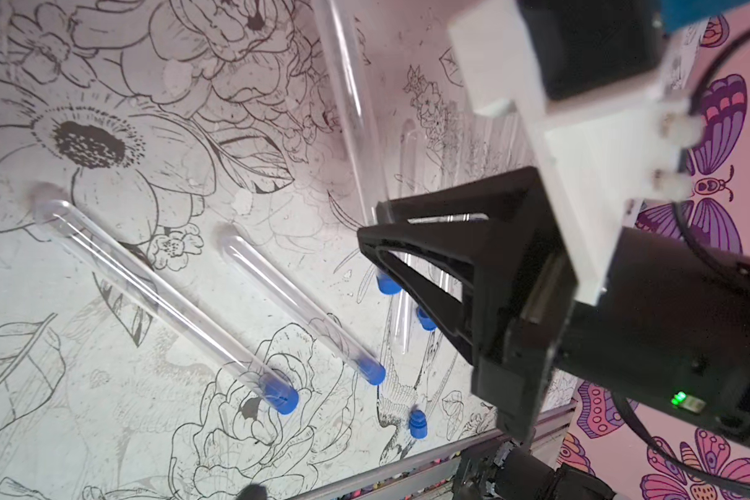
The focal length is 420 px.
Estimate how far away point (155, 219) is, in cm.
17.9
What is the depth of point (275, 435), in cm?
26.6
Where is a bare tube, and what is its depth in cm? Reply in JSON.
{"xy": [56, 213], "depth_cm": 15.4}
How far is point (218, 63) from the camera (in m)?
0.179
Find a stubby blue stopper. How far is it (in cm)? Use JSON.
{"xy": [419, 430], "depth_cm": 36.8}
